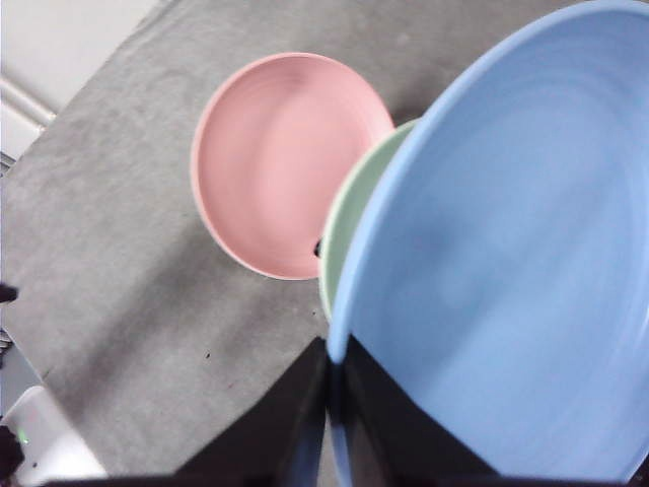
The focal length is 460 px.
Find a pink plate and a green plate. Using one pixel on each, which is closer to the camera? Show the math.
Pink plate: pixel (282, 132), depth ≈ 42.4 cm
Green plate: pixel (352, 197), depth ≈ 28.8 cm
Compare the depths: 28.8 < 42.4
Closer to the camera: green plate
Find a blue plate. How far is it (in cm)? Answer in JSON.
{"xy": [494, 288], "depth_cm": 15.9}
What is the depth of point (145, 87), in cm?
67.2
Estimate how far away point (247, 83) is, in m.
0.393
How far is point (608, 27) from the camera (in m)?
0.129
